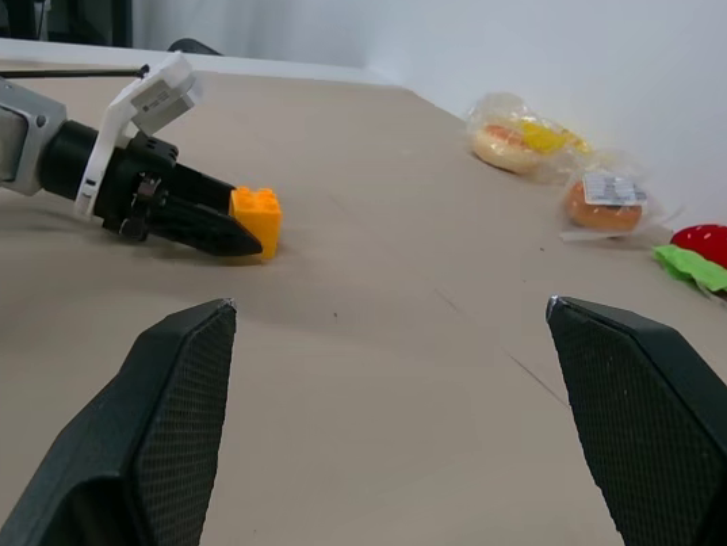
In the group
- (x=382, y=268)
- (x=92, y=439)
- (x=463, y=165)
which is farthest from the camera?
(x=463, y=165)

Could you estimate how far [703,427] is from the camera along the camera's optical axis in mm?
64

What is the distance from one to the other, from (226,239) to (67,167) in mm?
103

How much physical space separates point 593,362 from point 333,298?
0.26m

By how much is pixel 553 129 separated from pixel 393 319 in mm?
449

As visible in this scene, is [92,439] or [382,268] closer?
[92,439]

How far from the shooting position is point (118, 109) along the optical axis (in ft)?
0.97

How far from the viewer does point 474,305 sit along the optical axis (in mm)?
381

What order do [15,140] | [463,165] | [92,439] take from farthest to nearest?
[463,165]
[15,140]
[92,439]

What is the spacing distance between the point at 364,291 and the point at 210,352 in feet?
0.91

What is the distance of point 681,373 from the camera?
7.1 centimetres

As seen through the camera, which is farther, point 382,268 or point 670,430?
point 382,268

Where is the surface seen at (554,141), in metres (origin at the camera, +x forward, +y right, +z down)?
(0.667, 0.236, -0.163)

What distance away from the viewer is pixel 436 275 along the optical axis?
0.41 metres

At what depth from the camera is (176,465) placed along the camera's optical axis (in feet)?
0.23

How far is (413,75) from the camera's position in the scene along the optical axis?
0.90 metres

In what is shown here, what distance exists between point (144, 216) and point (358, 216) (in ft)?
0.63

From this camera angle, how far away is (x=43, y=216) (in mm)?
346

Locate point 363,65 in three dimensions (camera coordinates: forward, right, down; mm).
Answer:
(989, 0, -387)

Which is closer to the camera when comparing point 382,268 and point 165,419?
point 165,419

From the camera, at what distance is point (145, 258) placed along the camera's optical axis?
1.098 ft

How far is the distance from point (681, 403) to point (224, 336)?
0.07m

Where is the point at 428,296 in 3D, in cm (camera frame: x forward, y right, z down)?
(37.7, 4.5, 1.6)
